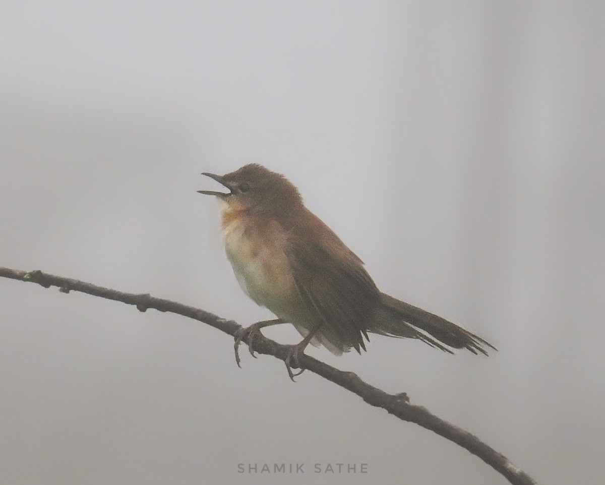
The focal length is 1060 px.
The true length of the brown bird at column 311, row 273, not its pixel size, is 16.5 centimetres.
